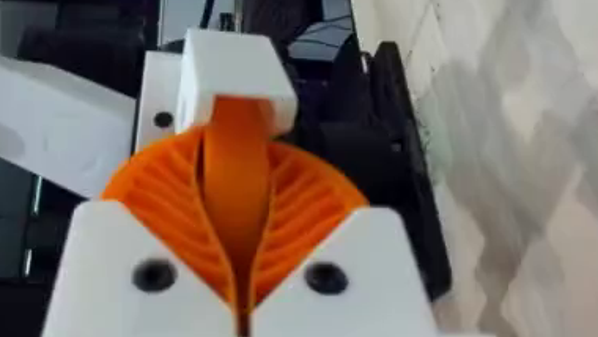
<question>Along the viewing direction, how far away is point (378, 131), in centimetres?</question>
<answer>Around 41.1cm.</answer>
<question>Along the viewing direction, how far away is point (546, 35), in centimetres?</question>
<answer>Around 28.3cm.</answer>
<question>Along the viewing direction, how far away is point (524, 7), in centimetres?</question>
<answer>Around 29.9cm.</answer>
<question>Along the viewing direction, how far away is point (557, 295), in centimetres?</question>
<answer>Around 27.7cm.</answer>
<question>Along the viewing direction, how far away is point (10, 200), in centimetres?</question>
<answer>Around 383.5cm.</answer>
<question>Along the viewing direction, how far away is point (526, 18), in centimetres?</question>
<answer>Around 29.8cm.</answer>
